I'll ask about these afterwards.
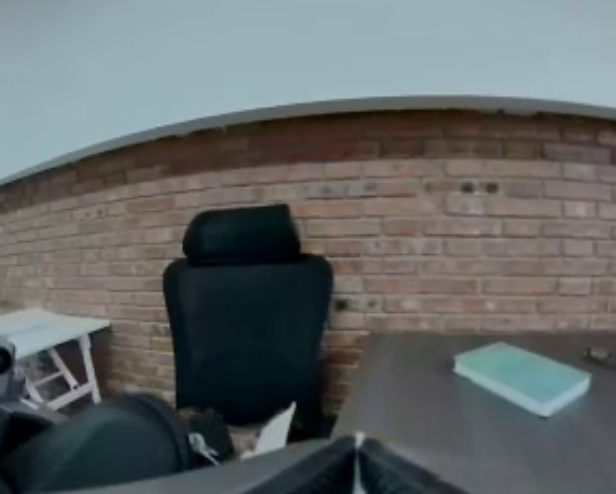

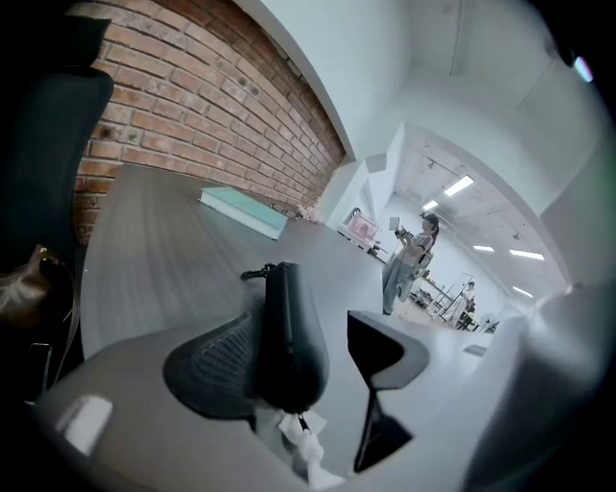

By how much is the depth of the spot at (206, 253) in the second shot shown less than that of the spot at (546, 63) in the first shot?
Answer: 45.2 cm.
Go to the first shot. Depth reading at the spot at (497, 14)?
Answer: Around 68.3 cm.
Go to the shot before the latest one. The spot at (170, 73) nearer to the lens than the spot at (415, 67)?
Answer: No.
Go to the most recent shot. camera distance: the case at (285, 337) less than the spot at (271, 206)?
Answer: Yes.
